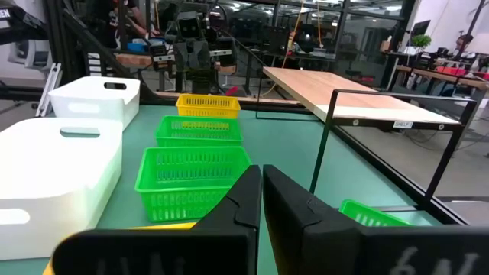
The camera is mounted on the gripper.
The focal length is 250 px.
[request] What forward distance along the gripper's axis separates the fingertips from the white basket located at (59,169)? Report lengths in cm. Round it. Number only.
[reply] 24
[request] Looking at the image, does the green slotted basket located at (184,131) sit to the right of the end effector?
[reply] Nope
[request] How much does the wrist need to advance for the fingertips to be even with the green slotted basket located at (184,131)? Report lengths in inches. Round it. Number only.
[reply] 15
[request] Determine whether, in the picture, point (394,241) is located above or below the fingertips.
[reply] Below
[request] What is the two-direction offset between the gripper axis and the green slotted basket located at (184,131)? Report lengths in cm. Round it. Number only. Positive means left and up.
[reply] 13, -11
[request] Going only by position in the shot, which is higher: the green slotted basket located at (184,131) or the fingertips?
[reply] The green slotted basket located at (184,131)
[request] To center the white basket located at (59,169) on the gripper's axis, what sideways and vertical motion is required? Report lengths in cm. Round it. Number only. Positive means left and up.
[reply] 29, -12
